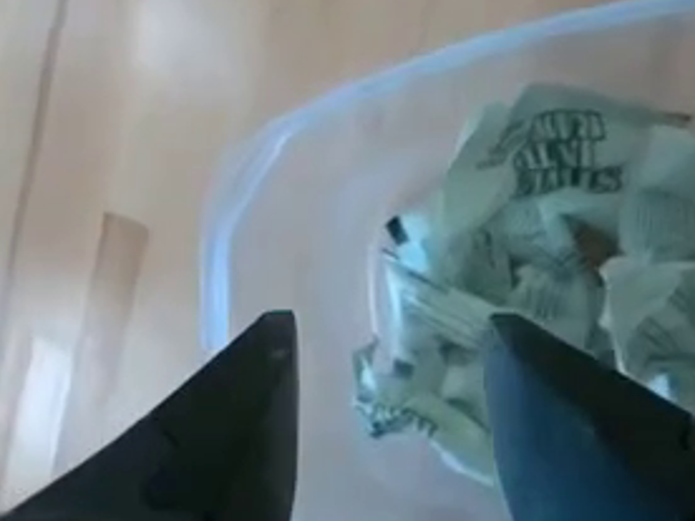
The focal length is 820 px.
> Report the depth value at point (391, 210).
8.1 inches from the camera.
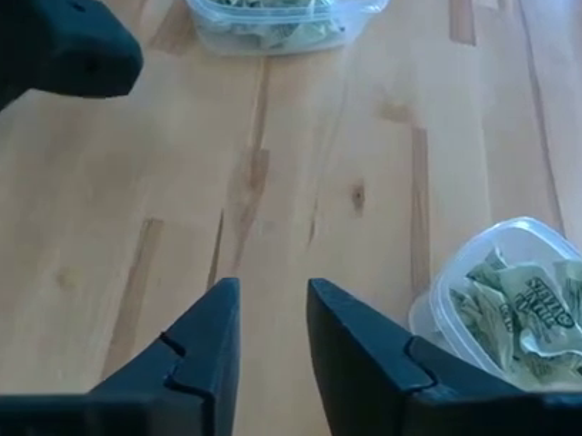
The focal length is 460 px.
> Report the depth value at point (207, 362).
2.6 inches from the camera.
